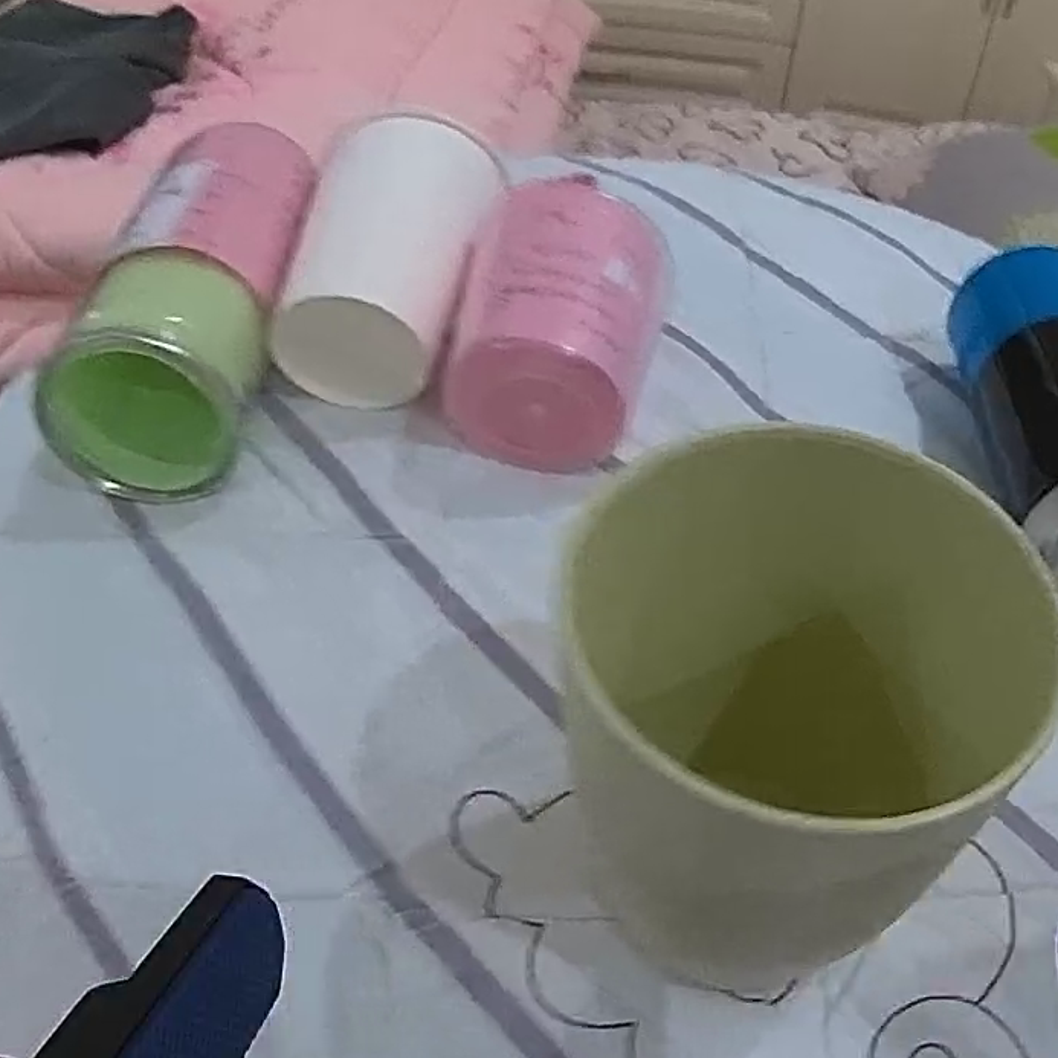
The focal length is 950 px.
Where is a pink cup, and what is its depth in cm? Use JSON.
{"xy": [553, 336], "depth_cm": 24.7}
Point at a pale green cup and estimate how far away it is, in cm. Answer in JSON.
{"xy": [817, 646], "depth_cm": 18.9}
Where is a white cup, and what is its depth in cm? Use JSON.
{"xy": [409, 183], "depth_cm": 27.3}
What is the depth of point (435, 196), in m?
0.276
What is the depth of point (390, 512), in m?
0.268
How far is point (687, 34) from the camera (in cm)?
165.1
